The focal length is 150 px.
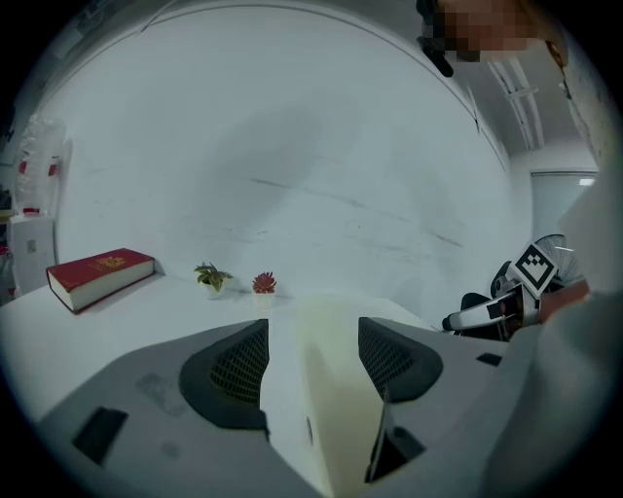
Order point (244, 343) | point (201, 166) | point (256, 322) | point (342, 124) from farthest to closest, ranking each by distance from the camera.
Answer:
point (342, 124) → point (201, 166) → point (256, 322) → point (244, 343)

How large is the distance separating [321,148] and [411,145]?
1.225 feet

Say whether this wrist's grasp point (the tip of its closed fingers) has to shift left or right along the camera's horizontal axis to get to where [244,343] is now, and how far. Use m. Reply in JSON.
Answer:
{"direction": "left", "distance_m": 0.042}

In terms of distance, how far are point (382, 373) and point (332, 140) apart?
1.602 feet

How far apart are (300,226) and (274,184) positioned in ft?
0.424

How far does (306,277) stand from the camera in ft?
1.356

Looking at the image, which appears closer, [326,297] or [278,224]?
[278,224]

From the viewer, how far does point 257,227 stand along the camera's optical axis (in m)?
0.361

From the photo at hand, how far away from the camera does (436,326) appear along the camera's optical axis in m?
0.624

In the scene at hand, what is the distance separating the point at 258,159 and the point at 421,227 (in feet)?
1.962

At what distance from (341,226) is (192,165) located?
44.5 centimetres

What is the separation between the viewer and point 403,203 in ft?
1.496

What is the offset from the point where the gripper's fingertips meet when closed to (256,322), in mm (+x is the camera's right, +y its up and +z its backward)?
(-45, 6, 25)

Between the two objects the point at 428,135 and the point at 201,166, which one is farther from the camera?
the point at 428,135

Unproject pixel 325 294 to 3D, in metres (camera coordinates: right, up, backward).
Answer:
(0.037, -0.141, -0.436)

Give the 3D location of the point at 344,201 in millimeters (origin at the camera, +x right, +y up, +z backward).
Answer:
(88, 133, -405)

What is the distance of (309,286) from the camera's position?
1.375ft

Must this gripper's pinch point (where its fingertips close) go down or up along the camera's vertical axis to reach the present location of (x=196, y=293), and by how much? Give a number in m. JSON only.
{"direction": "down", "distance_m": 0.061}

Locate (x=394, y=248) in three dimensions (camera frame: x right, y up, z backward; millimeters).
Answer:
(282, -1, -473)

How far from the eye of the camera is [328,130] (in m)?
0.360

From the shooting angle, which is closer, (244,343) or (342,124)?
(244,343)

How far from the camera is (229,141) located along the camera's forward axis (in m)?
0.305

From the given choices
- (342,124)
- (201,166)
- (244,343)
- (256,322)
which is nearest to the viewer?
(244,343)

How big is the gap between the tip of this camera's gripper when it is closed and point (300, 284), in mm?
310

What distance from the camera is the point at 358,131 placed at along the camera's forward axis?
1.245ft

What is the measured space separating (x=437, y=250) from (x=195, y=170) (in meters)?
0.914

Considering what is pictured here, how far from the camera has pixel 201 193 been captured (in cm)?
31.1
